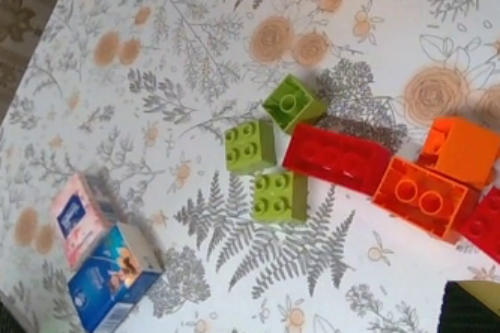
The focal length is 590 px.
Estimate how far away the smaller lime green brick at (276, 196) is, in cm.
40.5
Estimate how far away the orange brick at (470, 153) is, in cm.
32.0
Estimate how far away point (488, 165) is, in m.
0.32
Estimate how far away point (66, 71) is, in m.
0.66
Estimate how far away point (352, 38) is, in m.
0.42
